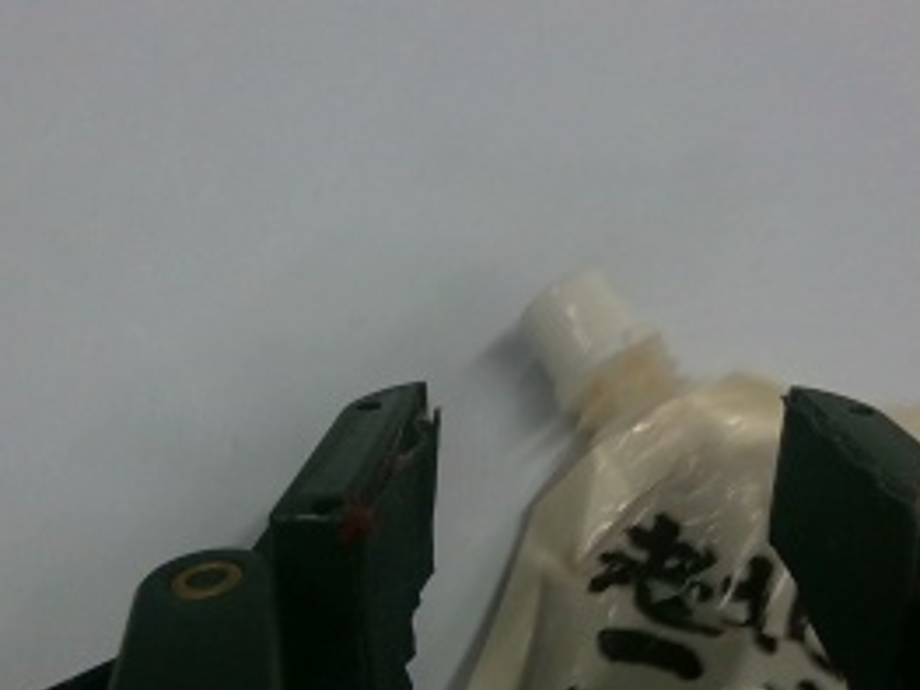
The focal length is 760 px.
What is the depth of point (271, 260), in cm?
15.1
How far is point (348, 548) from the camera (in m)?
0.069
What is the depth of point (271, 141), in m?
0.164
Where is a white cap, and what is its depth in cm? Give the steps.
Pixel: (578, 323)
Edges: (543, 361), (619, 298)
Size in pixels = sqrt((619 - 543)^2 + (361 - 298)^2) = 99 px
Actual size: about 1.9 cm
Depth = focal length * actual size / size in pixels = 760 * 1.9 / 99 = 14.6 cm
